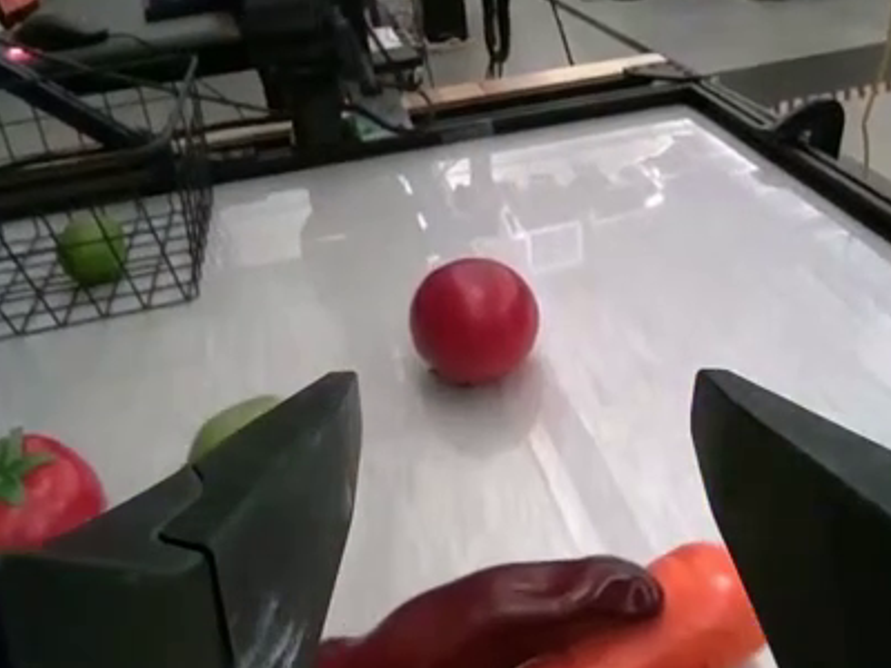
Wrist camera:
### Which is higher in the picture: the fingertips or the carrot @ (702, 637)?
the fingertips

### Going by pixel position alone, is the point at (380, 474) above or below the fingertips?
below

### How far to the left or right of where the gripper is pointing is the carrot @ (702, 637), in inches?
2.7 in to the right

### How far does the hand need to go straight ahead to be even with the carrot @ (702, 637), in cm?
8.7 cm

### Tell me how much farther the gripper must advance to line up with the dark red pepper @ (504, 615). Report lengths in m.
0.083 m

